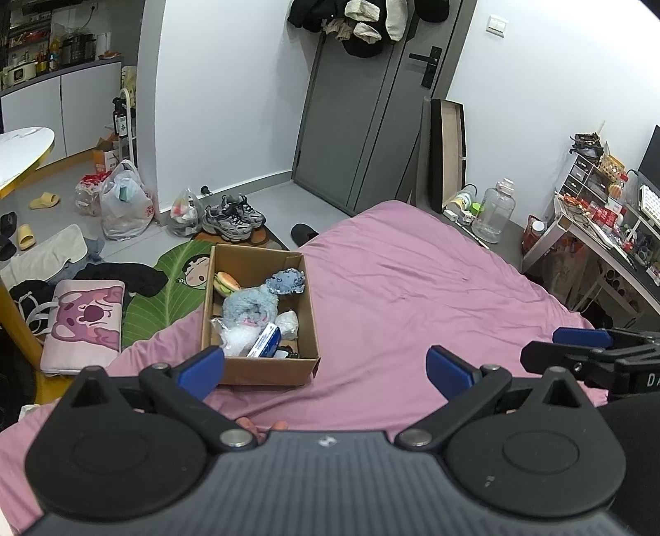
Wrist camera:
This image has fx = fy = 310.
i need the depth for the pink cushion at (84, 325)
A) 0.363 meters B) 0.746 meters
B
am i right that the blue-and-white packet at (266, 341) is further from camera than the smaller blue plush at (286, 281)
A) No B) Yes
A
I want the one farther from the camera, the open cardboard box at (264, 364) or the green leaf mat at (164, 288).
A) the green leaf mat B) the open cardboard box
A
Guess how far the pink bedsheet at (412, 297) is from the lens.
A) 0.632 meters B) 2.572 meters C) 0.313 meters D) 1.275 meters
A
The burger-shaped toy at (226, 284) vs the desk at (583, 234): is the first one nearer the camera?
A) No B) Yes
B
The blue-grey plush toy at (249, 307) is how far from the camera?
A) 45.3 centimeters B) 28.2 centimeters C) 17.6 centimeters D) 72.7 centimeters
A
